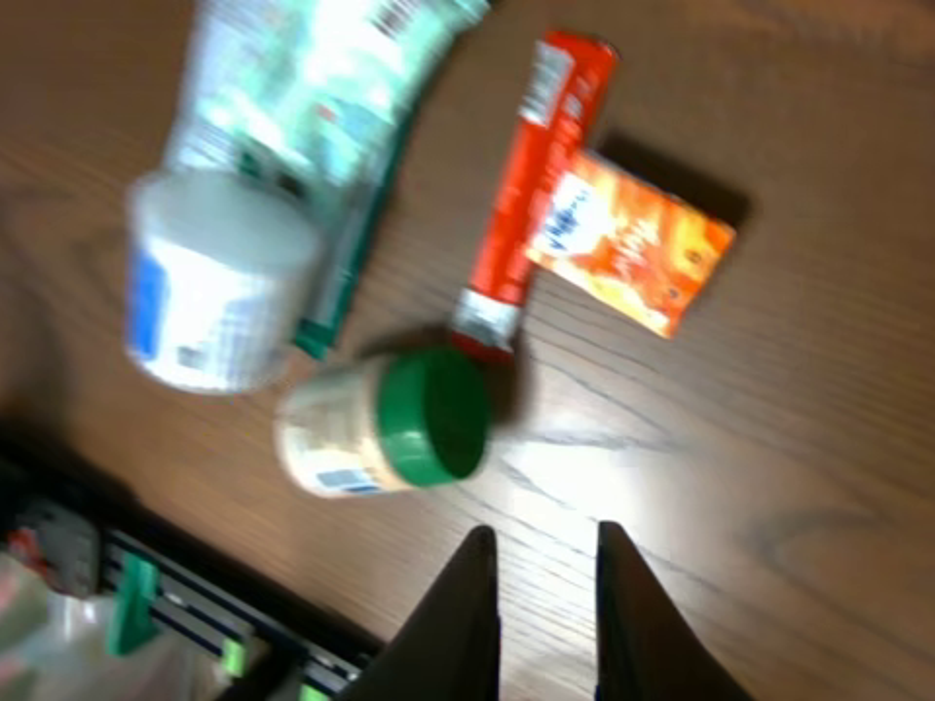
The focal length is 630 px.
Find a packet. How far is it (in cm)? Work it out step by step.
Location: (626, 242)
Edges: (554, 199), (702, 285)
Apparent span = √((702 − 554)² + (285 − 199)²) = 171 px
Physical span ≈ 7.2 cm
Depth = focal length × physical span ÷ apparent span = 630 × 7.2 ÷ 171 = 26.5 cm
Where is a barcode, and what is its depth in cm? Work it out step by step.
Location: (552, 69)
Edges: (532, 122), (556, 50)
Apparent span = √((556 − 532)² + (122 − 50)²) = 76 px
Physical span ≈ 3.3 cm
Depth = focal length × physical span ÷ apparent span = 630 × 3.3 ÷ 76 = 27.4 cm
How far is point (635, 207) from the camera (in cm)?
25.6
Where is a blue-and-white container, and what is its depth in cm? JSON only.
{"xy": [226, 246], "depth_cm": 27.9}
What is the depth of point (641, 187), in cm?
25.7
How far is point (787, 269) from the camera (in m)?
0.27
